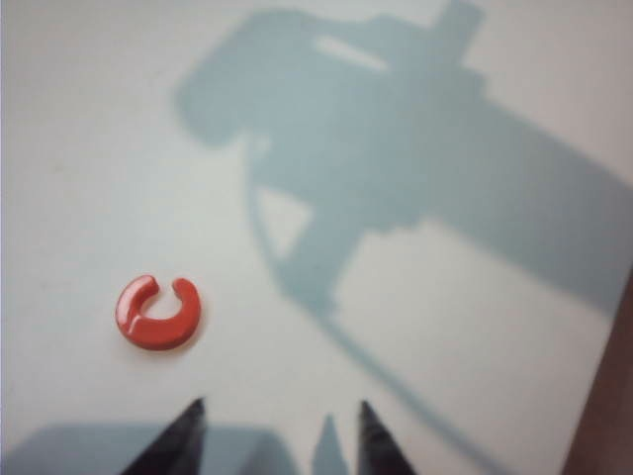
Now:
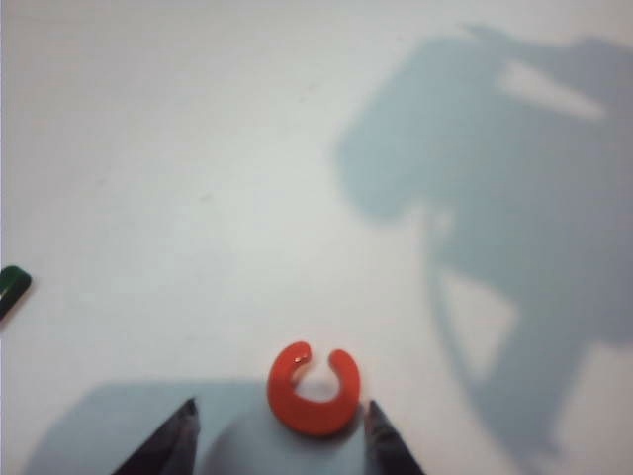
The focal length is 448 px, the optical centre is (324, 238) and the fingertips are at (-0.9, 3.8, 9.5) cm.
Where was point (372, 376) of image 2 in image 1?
[213, 304]
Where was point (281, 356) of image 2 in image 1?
[127, 288]
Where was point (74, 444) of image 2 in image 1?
out of view
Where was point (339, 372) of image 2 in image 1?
[181, 295]
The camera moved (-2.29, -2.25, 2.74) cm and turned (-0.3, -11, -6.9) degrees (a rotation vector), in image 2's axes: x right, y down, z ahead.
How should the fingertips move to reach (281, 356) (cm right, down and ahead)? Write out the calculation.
Same point in image 1: (127, 288)
Lens distortion: small
Without the rotation = (127, 288) rotated by (0.3, 11, 6.9) degrees = (219, 265)
Parallax in y = 265 - 356 = -91 px
Pixels from centre = 265 - 238 = 27 px
Depth = (focal length · move down - pixels from centre · move ahead) / parallax = (448 · (-2.25) - 27 · 2.74) / (-91) = (-1008 - 73.98) / (-91) = -1081.98 / (-91) = 11.9 cm
Right of the camera = (x - centre x) · depth / focal length = (281 - 324) · 11.9 / 448 = -1.1 cm
Down from the camera = (y - centre y) · depth / focal length = (356 - 238) · 11.9 / 448 = 3.1 cm
Offset = (right, down, depth) - fingertips = (-1.1, 3.1, 11.9) - (-0.9, 3.8, 9.5) = (-0.2, -0.7, 2.4) cm
Would closing now pinch that exact spot? no
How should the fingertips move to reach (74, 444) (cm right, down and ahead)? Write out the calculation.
Same point in image 1: out of view, so can't triangulate
Depth by eye ≈ 11.2 cm
Right of the camera = (x - centre x) · depth / focal length = (74 - 324) · 11.2 / 448 = -6.2 cm
Down from the camera = (y - centre y) · depth / focal length = (444 - 238) · 11.2 / 448 = 5.1 cm
Offset = (right, down, depth) - fingertips = (-6.2, 5.1, 11.2) - (-0.9, 3.8, 9.5) = (-5.3, 1.3, 1.7) cm
Would closing now pinch that exact spot? no
